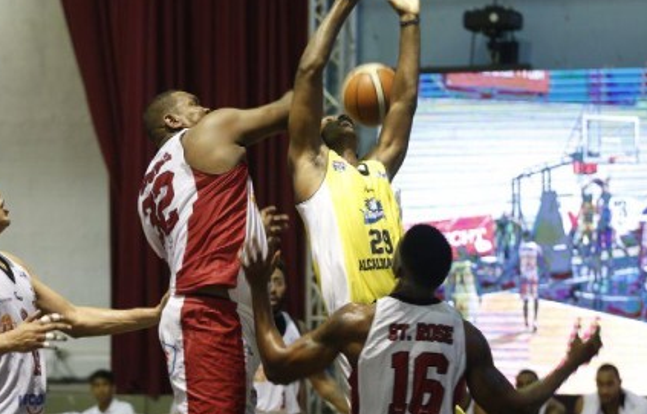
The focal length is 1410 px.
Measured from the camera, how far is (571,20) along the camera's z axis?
12.9 m

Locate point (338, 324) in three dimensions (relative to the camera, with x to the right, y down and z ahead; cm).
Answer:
(5, 42, 497)

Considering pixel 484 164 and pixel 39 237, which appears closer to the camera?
pixel 484 164

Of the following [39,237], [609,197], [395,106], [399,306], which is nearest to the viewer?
[399,306]

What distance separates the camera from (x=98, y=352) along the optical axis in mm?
14026

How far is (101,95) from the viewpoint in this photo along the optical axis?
13.6 m

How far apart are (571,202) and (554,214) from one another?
0.57ft

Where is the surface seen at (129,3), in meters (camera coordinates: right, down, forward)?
(-1.83, -1.92, 13.37)

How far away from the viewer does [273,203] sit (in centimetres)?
1284

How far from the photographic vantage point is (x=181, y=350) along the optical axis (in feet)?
18.5

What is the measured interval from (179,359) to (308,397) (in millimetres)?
6980

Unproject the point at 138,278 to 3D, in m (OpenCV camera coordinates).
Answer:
(-1.73, 0.67, 13.20)

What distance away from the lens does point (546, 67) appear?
12.9 m

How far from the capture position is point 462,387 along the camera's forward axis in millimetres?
5080

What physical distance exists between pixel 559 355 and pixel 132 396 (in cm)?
408

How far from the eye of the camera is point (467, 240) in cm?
1195

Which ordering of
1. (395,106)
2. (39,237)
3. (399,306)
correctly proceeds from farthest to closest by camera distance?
(39,237)
(395,106)
(399,306)

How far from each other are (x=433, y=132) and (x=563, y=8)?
1916 millimetres

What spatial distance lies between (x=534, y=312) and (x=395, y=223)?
5.84 metres

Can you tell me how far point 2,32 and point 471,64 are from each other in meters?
5.07

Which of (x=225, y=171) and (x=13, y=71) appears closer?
(x=225, y=171)

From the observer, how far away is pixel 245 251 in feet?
15.2

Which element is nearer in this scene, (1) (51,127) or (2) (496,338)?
(2) (496,338)
